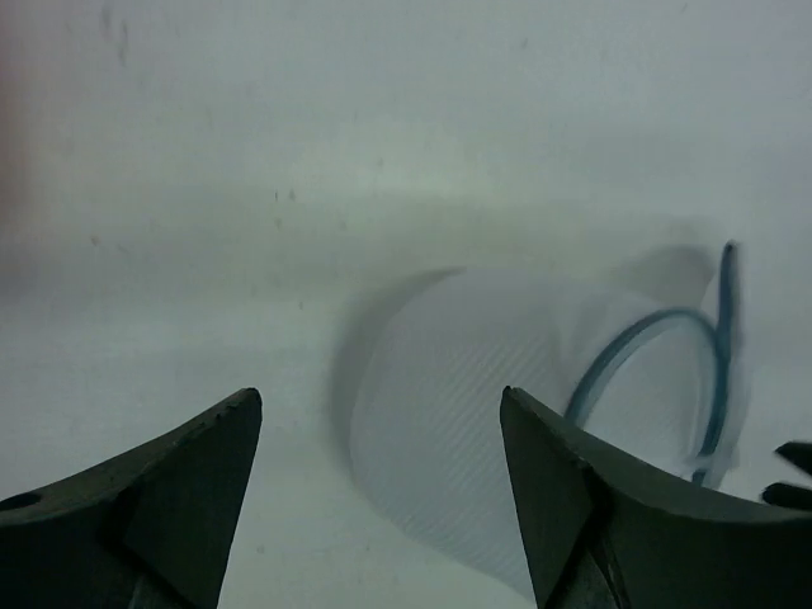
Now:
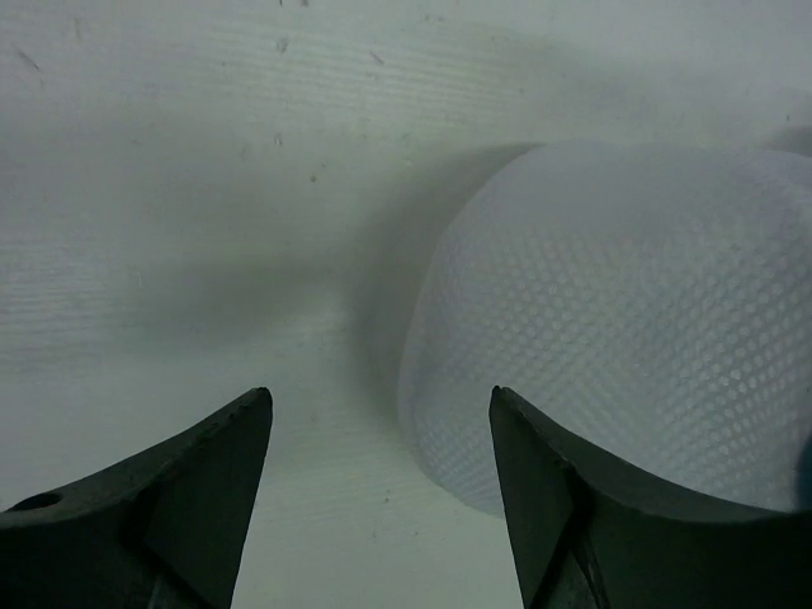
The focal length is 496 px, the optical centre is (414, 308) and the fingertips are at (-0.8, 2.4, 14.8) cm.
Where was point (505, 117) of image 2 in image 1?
[435, 251]
